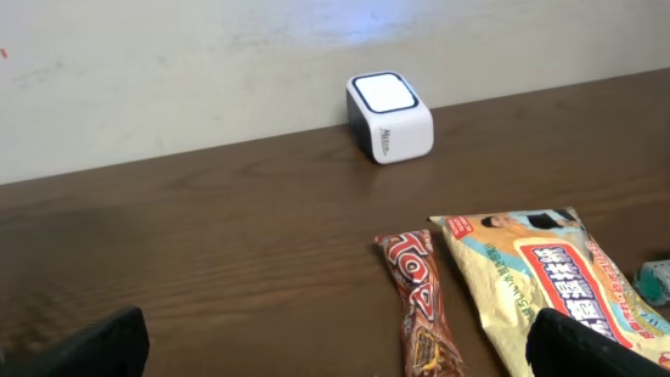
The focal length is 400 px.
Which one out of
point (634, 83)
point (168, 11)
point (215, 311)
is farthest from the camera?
point (634, 83)

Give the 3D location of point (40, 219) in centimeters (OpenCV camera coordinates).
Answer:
(-35.2, 3.7, 46.7)

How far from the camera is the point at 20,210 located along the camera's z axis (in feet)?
1.60

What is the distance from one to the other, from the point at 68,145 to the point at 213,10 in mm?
278

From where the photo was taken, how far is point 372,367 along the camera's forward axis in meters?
0.27

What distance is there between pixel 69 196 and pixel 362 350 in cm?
44.2

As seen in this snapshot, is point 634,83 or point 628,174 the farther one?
point 634,83

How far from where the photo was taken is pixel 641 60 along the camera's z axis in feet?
2.53

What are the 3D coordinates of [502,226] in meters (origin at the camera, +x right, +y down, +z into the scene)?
(0.136, 0.031, 0.320)

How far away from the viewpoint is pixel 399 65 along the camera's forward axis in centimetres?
63.4

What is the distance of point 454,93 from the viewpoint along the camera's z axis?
686 mm

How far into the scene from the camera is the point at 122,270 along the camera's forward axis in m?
0.38

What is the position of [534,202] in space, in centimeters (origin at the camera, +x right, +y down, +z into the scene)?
(21.7, 1.5, 42.9)

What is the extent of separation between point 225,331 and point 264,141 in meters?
0.36

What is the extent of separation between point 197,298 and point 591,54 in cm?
79.2

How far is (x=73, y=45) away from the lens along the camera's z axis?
0.50 metres

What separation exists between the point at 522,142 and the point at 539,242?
29.6cm

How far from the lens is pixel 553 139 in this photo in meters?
0.56

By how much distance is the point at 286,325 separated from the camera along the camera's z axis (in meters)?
0.31

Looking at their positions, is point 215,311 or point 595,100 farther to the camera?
point 595,100

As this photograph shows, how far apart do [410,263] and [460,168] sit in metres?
0.23

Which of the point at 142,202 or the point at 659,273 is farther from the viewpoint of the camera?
the point at 142,202

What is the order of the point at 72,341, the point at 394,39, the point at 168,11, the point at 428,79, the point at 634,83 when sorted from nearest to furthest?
the point at 72,341 < the point at 168,11 < the point at 394,39 < the point at 428,79 < the point at 634,83
